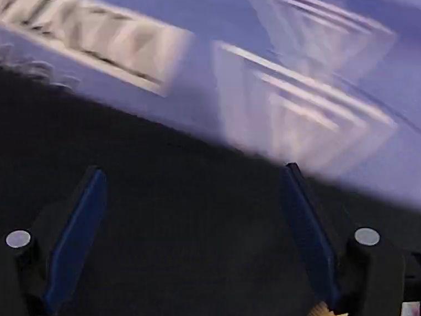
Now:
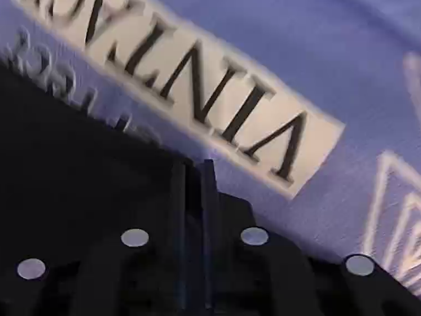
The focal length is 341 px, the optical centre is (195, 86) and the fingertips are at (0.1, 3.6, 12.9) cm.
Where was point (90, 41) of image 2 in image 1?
[7, 14]
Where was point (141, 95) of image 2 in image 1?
[40, 41]
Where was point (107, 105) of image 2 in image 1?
[20, 55]
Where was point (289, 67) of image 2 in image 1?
[144, 2]
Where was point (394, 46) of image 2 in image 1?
out of view
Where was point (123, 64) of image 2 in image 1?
[28, 23]
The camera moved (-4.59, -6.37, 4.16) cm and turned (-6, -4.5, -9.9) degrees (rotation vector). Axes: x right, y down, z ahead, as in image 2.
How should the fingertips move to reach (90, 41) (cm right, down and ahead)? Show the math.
Match in image 1: (7, 14)
Lens distortion: too large to triangulate
Depth: about 15.4 cm
Right of the camera: about -5.0 cm
Down from the camera: about -2.1 cm
Offset = (right, down, depth) - fingertips = (-5.0, -2.1, 15.4) - (0.1, 3.6, 12.9) = (-5.1, -5.7, 2.5) cm
Between the fingers? no
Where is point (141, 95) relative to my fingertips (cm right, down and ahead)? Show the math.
Match in image 1: (40, 41)
Lens distortion: significant, but it mostly cancels in the depth
Without the rotation = (40, 41) rotated by (6, 4.5, 9.9) degrees = (81, -18)
Parallax in y = -18 - 95 = -113 px
Pixels from centre = -18 - 86 = -104 px
Depth = (focal length * move down - pixels from centre * move ahead) / parallax = (341 * (-6.37) - (-104) * 4.16) / (-113) = (-2172.17 - (-432.64)) / (-113) = -1739.53 / (-113) = 15.4 cm
Right of the camera = (x - centre x) * depth / focal length = (141 - 195) * 15.4 / 341 = -2.4 cm
Down from the camera = (y - centre y) * depth / focal length = (95 - 86) * 15.4 / 341 = 0.4 cm
Offset = (right, down, depth) - fingertips = (-2.4, 0.4, 15.4) - (0.1, 3.6, 12.9) = (-2.5, -3.2, 2.5) cm
Between the fingers? no
